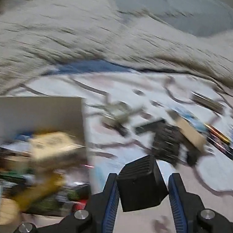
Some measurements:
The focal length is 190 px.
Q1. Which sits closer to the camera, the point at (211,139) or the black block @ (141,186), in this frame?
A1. the black block @ (141,186)

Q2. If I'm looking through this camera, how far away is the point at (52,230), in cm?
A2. around 7 centimeters

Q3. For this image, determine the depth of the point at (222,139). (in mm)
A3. around 376 millimeters

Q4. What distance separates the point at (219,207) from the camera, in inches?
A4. around 10 inches

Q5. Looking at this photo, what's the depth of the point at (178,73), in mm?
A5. around 541 millimeters

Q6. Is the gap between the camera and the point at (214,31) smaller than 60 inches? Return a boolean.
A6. true

